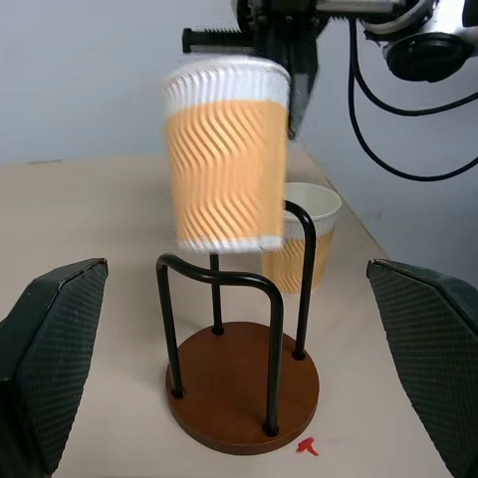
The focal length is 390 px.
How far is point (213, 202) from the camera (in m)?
0.187
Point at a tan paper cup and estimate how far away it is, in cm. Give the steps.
Position in the image: (227, 102)
Opposite edges: (226, 57), (226, 252)
Span in pixels = 252 - 57 = 195 px
True span ≈ 8.9 cm
Distance = focal length * true span / span in pixels = 390 * 8.9 / 195 = 17.8 cm
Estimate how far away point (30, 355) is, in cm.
6.2
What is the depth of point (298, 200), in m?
0.368
